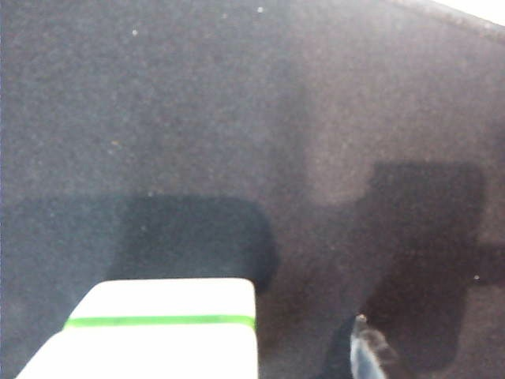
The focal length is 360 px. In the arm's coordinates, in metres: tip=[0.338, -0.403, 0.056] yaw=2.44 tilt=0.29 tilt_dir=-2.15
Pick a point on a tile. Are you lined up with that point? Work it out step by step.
Tile: at (158, 332)
Going straight down, the gripper lands at: (229, 311)
Gap right in the picture ≈ -0.012 m
Gap up in the picture ≈ 0.014 m (measured parallel to the ground, though from here the point appears below the landing spot)
Picture right, in the arm's axes = (cos(yaw), sin(yaw)) = (cos(2.44), sin(2.44)) = (-0.764, 0.645)
Picture up, in the arm's axes = (-sin(yaw), cos(yaw)) = (-0.645, -0.764)
Move = gap right × picture right + gap up × picture up = -0.012 × (-0.764, 0.645) + 0.014 × (-0.645, -0.764) = (0.000, -0.018) m
Goal = tip + move = (0.338, -0.403) + (0.000, -0.018) = (0.338, -0.421) m
Distance to move = √(0.000² + (-0.018)²) = 0.018 m
Lined up (within 0.02 m)? 0.018 < 0.02, so yes
